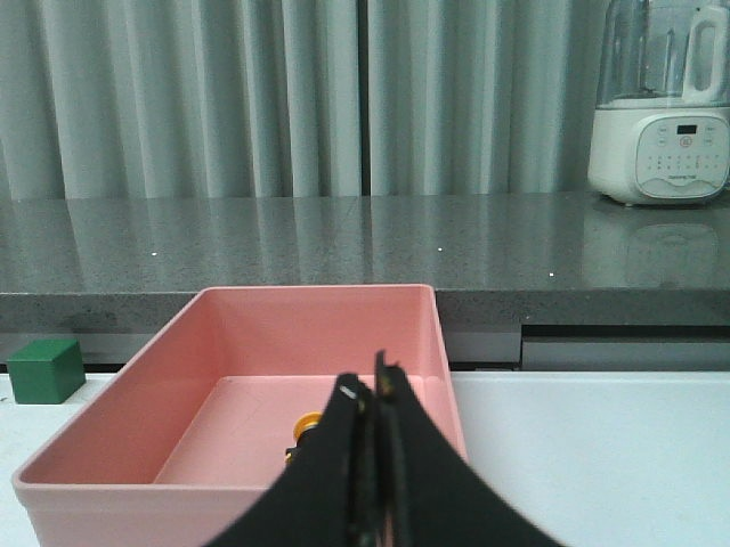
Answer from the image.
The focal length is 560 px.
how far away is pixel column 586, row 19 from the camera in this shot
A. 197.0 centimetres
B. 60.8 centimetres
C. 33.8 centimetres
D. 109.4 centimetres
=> D
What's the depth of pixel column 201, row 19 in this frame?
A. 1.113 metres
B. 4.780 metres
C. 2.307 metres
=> A
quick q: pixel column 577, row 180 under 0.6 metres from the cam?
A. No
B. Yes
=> A
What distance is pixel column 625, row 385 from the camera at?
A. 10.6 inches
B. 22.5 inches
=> B
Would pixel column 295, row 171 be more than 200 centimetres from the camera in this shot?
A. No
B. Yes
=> A
